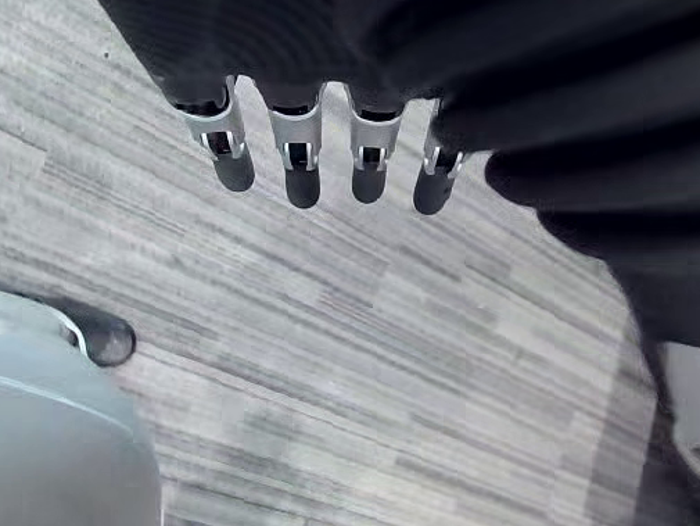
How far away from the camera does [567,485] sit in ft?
2.565

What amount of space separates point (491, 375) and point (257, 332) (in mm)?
421

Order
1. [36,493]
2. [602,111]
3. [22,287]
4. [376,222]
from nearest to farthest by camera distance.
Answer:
[602,111] < [36,493] < [22,287] < [376,222]

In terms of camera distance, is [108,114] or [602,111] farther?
[108,114]

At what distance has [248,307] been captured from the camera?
23.50 inches

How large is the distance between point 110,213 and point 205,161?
13.3 cm

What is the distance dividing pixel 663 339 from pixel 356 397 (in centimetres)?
59.3

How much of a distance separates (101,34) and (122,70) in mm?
50

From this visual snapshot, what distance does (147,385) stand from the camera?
549mm

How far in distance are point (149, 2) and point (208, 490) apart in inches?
24.24

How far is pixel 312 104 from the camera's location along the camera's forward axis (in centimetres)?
13.0

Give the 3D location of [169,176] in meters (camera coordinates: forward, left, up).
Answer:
(0.574, 0.236, 0.113)

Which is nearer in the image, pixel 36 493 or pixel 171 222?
pixel 36 493

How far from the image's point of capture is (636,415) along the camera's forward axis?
0.866 meters

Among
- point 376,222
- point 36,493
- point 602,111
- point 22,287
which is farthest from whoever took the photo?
point 376,222

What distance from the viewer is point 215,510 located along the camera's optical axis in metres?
0.564

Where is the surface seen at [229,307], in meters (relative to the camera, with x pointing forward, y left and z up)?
(0.588, 0.163, -0.061)

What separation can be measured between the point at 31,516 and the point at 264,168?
497 mm

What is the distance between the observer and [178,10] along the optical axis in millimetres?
70

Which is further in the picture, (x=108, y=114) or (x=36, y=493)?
(x=108, y=114)

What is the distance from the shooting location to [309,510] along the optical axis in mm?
606

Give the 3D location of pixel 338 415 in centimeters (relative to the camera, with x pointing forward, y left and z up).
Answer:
(63.1, 1.6, -22.9)

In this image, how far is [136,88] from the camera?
1.860 ft
